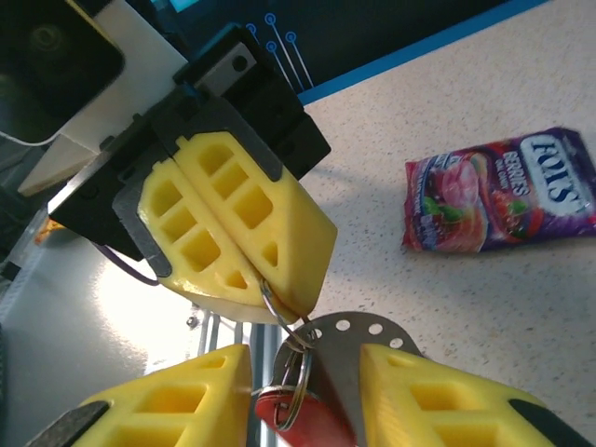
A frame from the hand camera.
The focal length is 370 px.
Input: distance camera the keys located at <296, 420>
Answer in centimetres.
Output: 10.0 centimetres
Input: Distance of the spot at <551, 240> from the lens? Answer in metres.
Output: 0.292 metres
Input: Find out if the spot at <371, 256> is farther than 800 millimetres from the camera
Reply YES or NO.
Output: NO
